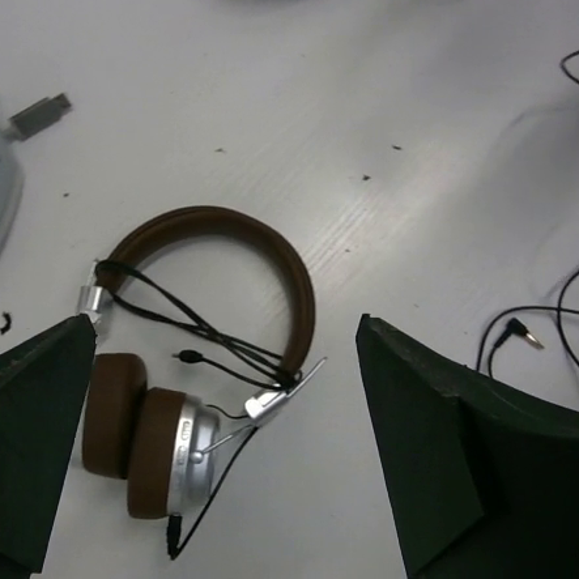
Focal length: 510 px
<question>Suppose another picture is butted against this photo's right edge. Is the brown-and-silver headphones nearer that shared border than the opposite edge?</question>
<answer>no</answer>
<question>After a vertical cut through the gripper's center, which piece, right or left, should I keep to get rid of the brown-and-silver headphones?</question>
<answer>right</answer>
